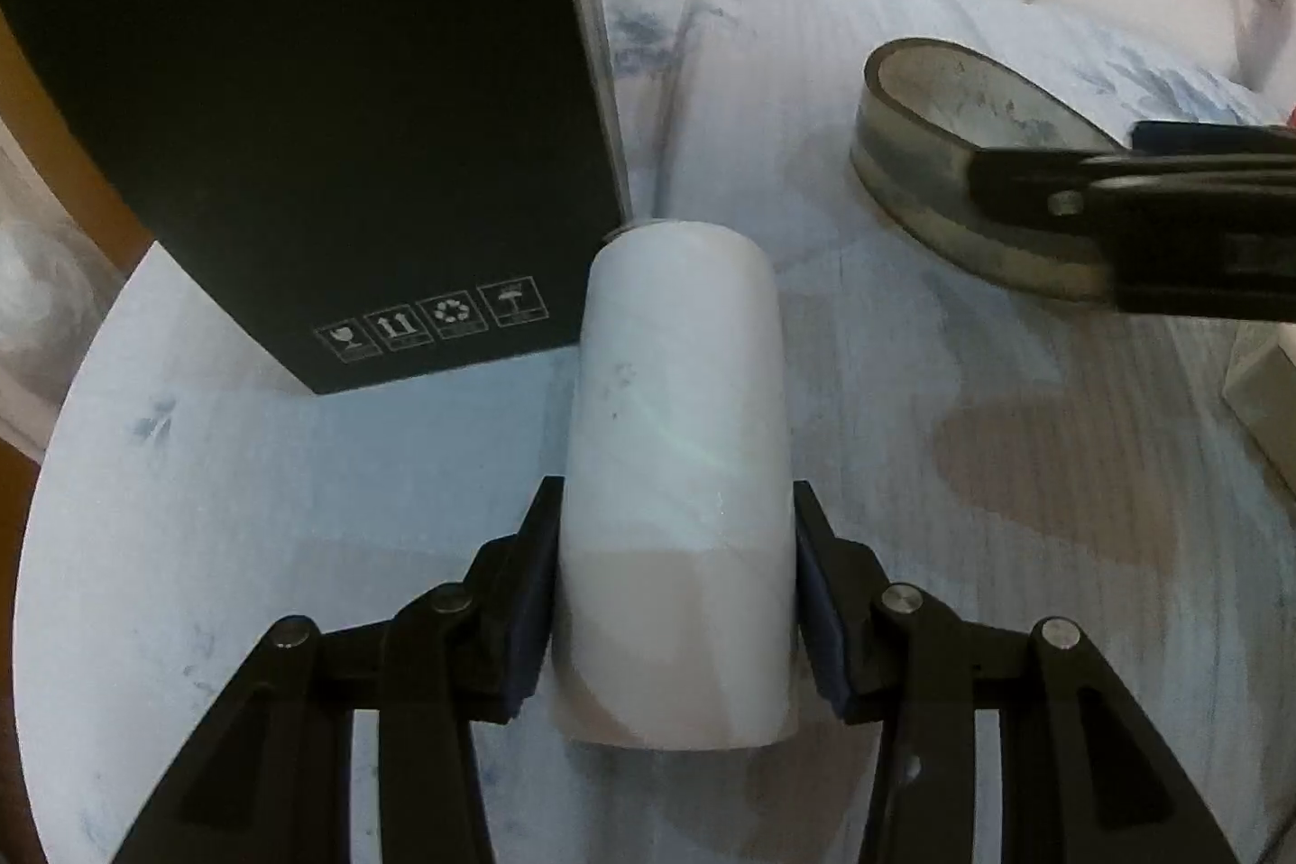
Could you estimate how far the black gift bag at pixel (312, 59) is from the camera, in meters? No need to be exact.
0.07m
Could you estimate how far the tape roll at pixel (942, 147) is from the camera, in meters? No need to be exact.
0.13m
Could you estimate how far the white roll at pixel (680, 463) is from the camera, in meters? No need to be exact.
0.09m
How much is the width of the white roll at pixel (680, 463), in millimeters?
39mm
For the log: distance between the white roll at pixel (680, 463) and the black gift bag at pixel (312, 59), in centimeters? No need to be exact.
9cm
